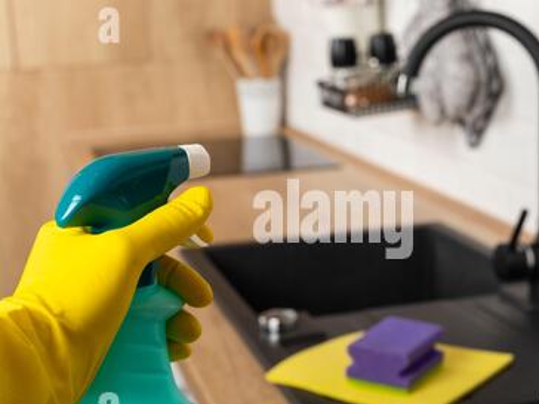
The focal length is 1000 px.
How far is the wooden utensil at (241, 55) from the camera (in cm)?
246.1
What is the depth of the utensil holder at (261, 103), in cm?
247.1
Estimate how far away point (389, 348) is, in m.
0.950
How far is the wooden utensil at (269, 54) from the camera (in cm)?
250.2
